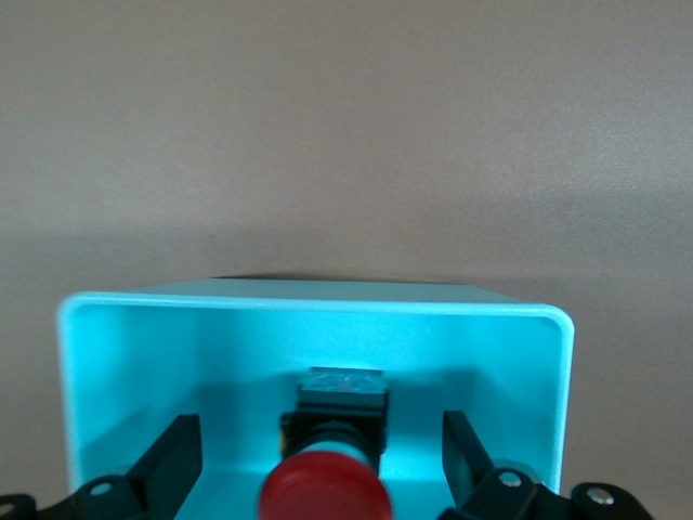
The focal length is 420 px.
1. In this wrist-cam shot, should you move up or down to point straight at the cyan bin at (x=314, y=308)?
Looks like up.
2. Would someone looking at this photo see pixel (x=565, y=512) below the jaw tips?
Yes.
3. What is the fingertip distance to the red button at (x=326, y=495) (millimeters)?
About 53 millimetres.
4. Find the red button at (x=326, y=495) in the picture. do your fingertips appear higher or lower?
The fingertips are higher in the picture.
